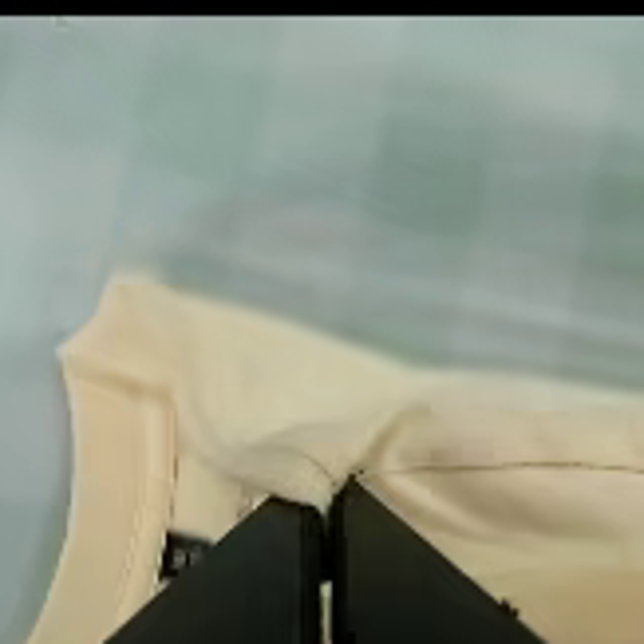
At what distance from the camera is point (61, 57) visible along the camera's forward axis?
11.50 inches

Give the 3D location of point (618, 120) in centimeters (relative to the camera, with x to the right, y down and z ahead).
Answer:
(10.1, -6.9, 32.5)

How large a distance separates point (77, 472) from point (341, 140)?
0.133m

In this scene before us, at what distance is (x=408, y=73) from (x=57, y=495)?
175mm

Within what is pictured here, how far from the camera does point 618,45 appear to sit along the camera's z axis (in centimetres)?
32.5

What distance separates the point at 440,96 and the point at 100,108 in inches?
4.27

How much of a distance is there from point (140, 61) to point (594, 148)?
0.499 ft

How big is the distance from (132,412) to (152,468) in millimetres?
18

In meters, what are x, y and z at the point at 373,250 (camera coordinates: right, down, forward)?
(0.017, -0.023, 0.310)

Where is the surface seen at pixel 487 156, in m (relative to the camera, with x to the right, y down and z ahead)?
(0.055, -0.055, 0.317)

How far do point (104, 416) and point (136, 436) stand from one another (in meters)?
0.011

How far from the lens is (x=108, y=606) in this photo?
0.934 feet

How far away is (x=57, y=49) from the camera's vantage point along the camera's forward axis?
29.2 centimetres

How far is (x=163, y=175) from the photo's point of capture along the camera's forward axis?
0.976 feet

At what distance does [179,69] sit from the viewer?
29.9cm

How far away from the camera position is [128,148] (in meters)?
0.296

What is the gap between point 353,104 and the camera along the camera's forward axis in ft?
1.012

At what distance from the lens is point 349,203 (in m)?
0.309
